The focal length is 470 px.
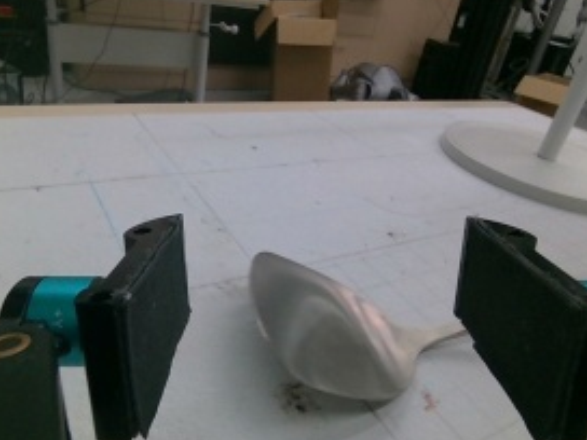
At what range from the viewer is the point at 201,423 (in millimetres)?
167

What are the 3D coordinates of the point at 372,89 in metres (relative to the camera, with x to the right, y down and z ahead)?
(0.444, -0.741, 2.677)

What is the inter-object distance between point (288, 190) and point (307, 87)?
85.56 inches

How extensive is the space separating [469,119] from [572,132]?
16.6 centimetres

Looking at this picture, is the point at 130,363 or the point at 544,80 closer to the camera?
the point at 130,363

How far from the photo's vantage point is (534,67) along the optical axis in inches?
136.50

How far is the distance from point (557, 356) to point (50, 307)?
0.263 ft

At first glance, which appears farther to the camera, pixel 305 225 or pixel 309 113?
pixel 309 113

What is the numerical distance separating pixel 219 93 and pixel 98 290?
273.6 centimetres

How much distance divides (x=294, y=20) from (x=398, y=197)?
2060mm

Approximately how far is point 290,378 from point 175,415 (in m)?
0.049

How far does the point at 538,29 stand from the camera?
135.94 inches

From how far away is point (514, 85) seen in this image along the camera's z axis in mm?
3624

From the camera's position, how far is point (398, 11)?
10.345 ft

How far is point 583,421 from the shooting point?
0.239ft

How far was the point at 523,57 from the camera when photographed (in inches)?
141.44

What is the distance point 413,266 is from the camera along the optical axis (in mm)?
287

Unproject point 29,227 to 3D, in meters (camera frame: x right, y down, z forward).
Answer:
(-0.146, 0.004, 0.251)

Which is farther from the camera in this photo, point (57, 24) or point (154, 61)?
point (154, 61)

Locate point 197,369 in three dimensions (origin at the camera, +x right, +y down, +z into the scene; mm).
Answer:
(-39, 61, 188)

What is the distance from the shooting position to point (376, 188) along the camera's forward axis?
1.247ft

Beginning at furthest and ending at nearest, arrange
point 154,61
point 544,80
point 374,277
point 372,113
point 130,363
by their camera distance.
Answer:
point 544,80, point 154,61, point 372,113, point 374,277, point 130,363

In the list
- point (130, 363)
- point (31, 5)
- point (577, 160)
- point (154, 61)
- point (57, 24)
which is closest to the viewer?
point (130, 363)
